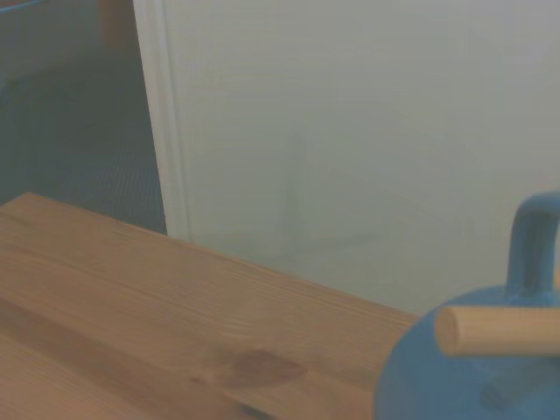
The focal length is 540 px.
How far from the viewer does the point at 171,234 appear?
1.013m

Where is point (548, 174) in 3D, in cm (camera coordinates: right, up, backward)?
(31.4, 4.5, -63.3)

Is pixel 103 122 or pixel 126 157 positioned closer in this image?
pixel 126 157

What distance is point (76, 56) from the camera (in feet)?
10.027

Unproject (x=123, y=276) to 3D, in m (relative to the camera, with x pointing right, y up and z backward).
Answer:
(-0.133, -0.055, -0.464)

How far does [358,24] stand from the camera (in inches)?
25.85

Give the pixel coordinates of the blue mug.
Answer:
(465, 385)

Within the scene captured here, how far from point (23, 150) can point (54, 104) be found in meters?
0.476

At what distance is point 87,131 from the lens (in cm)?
228.6

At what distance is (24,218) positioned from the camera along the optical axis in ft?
1.767

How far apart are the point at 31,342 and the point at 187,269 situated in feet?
0.437

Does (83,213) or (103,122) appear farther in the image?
(103,122)

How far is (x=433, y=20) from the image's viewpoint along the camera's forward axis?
0.614m

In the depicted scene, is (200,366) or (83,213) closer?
(200,366)

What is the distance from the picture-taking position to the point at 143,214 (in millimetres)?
1750

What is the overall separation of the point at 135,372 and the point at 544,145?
0.507 meters

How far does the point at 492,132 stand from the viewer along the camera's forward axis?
2.105ft

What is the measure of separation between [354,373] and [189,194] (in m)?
0.627
